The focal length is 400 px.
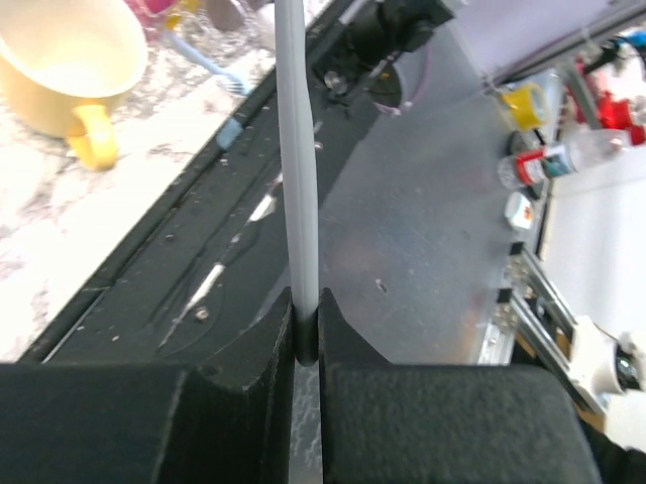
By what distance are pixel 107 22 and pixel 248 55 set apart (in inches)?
7.71

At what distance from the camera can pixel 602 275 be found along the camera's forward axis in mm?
2253

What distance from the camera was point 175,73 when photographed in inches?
14.91

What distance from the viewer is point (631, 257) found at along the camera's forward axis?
2203mm

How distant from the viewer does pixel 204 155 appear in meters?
0.391

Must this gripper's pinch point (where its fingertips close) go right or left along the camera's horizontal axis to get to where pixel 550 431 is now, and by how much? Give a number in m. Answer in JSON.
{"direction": "right", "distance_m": 0.025}

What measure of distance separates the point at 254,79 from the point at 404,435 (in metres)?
0.463

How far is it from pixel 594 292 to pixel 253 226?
7.996 feet

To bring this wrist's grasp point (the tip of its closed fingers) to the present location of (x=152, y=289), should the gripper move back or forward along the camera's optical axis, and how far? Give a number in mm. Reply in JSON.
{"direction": "forward", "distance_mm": 191}

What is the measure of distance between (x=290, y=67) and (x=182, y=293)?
0.298 m

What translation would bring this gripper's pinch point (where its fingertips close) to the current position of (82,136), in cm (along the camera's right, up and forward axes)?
(-16.6, 9.7, 12.8)

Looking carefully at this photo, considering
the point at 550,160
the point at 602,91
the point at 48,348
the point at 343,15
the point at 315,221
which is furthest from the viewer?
the point at 602,91

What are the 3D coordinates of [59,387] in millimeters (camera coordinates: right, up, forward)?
(-23, -12, 33)

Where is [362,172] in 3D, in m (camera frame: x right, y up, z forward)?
(0.048, 0.098, 0.525)

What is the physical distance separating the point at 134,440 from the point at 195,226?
360 millimetres

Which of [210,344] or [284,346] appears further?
[210,344]

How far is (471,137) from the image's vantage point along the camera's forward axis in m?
0.727

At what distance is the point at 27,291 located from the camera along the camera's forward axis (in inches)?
11.19

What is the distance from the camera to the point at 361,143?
20.99 inches

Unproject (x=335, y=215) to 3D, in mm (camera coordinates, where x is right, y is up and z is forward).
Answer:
(11, 39, 483)

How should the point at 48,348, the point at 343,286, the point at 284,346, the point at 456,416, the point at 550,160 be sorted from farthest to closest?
the point at 550,160 > the point at 343,286 > the point at 48,348 > the point at 284,346 > the point at 456,416

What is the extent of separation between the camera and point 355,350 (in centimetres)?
8.8

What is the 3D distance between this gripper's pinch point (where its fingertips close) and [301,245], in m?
0.040

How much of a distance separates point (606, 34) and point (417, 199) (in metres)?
0.425

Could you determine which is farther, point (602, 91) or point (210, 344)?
point (602, 91)

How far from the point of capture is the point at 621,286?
84.60 inches

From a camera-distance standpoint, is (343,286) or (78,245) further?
(343,286)
